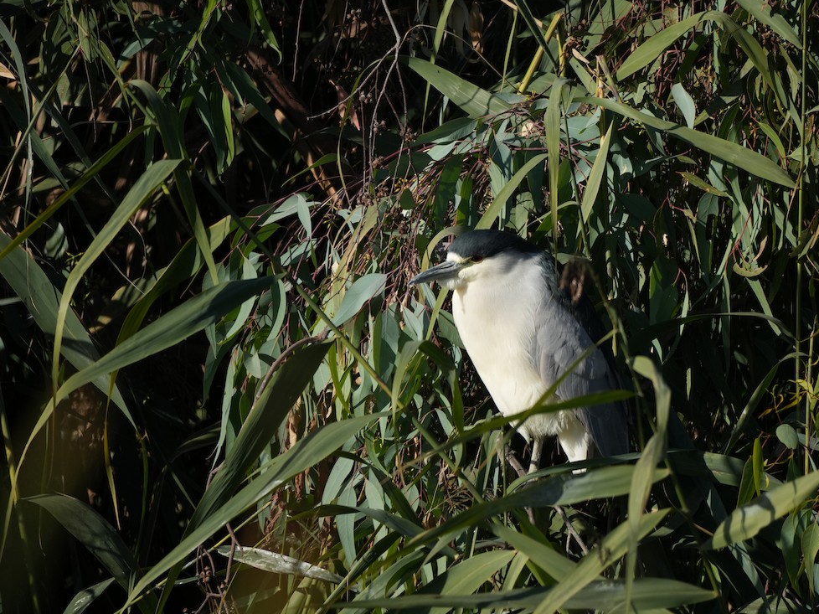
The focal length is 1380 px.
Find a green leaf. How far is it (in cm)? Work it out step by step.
Pixel: (257, 492)
Opposite edges: (126, 602), (383, 413)
Span in the image = sqrt((383 - 126)^2 + (602 - 413)^2) = 319 px
True span ≈ 41.9 cm
Depth = focal length * true span / span in the image = 1380 * 41.9 / 319 = 181.3 cm
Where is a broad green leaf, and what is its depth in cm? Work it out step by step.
Pixel: (157, 338)
Opposite edges: (19, 463), (266, 276)
Span in the image = sqrt((266 - 19)^2 + (463 - 276)^2) = 310 px
True span ≈ 39.8 cm
Depth = focal length * true span / span in the image = 1380 * 39.8 / 310 = 177.2 cm
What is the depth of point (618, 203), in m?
2.38
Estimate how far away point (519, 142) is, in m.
2.38
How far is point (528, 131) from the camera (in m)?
2.41
